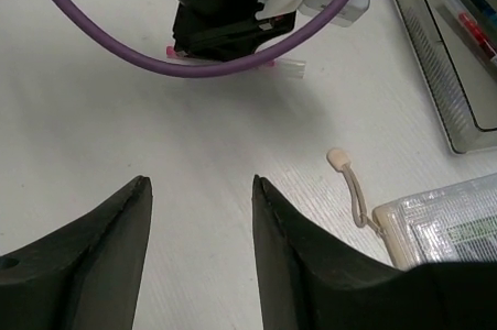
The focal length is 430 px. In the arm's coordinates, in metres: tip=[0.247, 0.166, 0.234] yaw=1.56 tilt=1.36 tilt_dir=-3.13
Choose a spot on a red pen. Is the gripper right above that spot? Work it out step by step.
Red pen: at (455, 7)
Going straight down, the gripper lands at: (234, 285)
Offset right in the image ≈ 0.226 m
Offset up in the image ≈ 0.266 m
Image right, in the arm's axes = (cos(yaw), sin(yaw)) = (cos(1.56), sin(1.56)) = (0.011, 1.000)
Image up, in the arm's axes = (-sin(yaw), cos(yaw)) = (-1.000, 0.011)
Move = offset right × image right + offset up × image up = 0.226 × (0.011, 1.000) + 0.266 × (-1.000, 0.011) = (-0.264, 0.229) m
New position = tip + move = (0.247, 0.166) + (-0.264, 0.229) = (-0.017, 0.395) m
Distance to move = √((-0.264)² + 0.229²) = 0.349 m
Lined up (within 0.02 m)? 0.349 ≥ 0.02, so no
